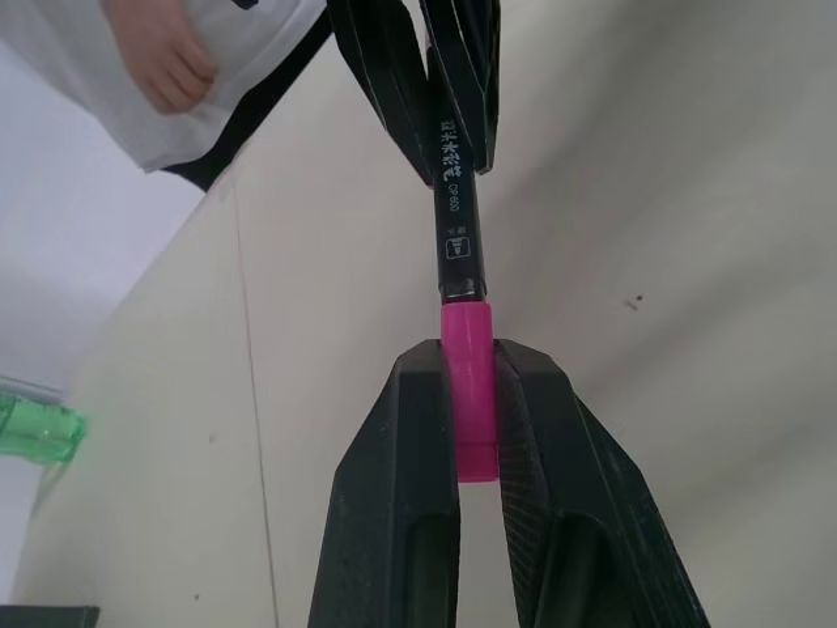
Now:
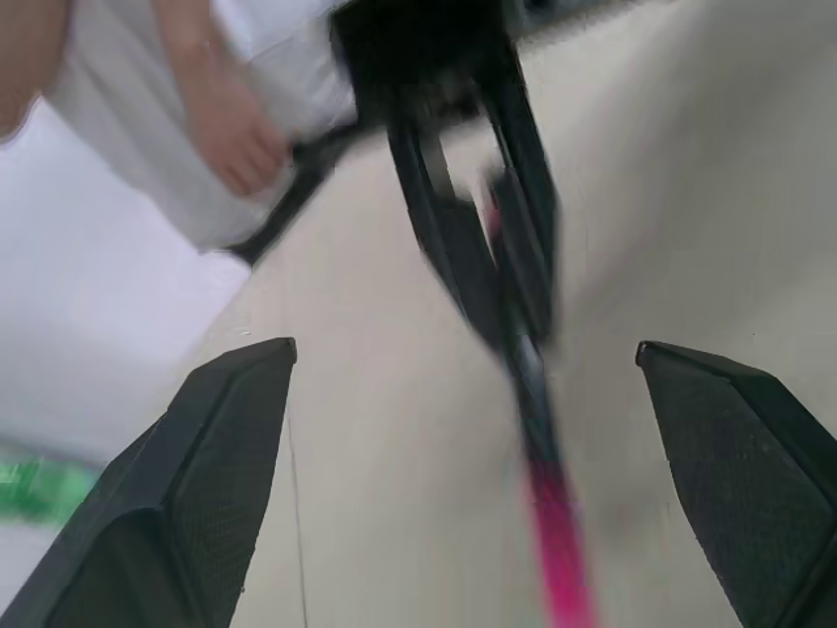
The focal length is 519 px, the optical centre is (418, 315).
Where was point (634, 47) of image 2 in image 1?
out of view
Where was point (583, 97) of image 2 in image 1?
[539, 21]
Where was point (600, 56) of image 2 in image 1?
out of view
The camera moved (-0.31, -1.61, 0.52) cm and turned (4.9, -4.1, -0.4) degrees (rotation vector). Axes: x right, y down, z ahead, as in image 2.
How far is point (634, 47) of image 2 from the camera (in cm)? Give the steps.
Match in image 1: out of view, so can't triangulate
Estimated depth ≈ 27.2 cm
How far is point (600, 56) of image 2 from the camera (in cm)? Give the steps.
Match in image 1: out of view, so can't triangulate
Estimated depth ≈ 28.8 cm
